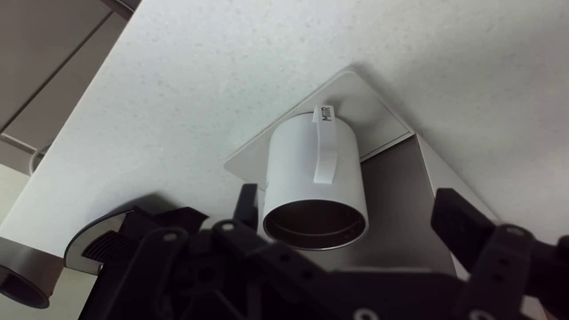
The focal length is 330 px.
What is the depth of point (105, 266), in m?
0.56
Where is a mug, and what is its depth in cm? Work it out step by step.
Pixel: (314, 210)
Edge pixels: (300, 114), (319, 249)
Apparent size = sqrt((319 - 300)**2 + (249 - 114)**2) = 136 px
Actual size ~ 12.3 cm
Distance = focal length * actual size / apparent size = 330 * 12.3 / 136 = 29.8 cm
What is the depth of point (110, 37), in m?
1.02
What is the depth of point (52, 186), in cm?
46.2
